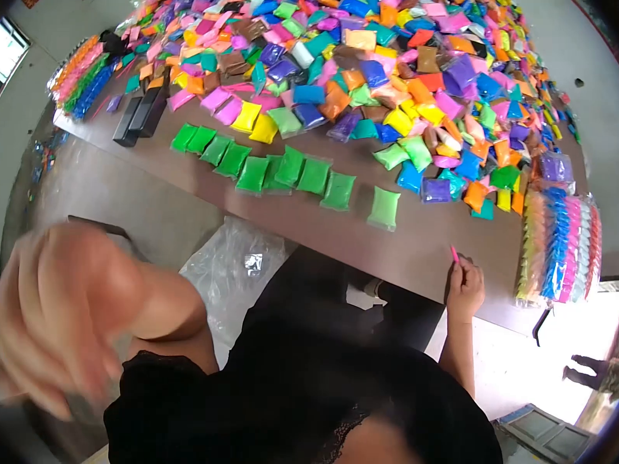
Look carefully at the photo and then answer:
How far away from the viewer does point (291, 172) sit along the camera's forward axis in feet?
1.38

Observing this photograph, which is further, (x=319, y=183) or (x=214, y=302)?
(x=214, y=302)

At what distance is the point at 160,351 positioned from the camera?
18.2 cm

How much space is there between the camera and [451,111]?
0.38m

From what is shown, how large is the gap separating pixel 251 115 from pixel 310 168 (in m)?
0.17

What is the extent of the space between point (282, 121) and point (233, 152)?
116 millimetres

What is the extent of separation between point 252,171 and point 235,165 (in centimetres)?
3.8

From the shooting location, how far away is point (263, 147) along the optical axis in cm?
44.2

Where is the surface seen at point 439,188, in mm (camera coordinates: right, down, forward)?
(256, -84, 413)

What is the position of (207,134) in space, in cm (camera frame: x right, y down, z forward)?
(-21.3, -20.4, 43.8)

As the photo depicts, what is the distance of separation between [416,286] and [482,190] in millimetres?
255

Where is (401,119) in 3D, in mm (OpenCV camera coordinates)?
(182, -219, 403)

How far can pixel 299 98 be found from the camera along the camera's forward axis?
1.393 feet

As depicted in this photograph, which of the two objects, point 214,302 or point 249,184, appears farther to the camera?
point 214,302

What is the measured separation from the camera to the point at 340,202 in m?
0.41

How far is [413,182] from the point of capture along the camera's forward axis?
0.42 metres

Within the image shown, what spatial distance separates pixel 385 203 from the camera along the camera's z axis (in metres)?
0.42

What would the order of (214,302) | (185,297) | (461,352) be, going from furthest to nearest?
(214,302)
(461,352)
(185,297)

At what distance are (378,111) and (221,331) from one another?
0.65 metres

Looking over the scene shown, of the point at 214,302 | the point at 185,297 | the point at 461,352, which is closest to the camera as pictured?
the point at 185,297

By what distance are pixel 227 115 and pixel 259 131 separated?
90 mm

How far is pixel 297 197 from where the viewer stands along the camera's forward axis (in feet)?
1.41
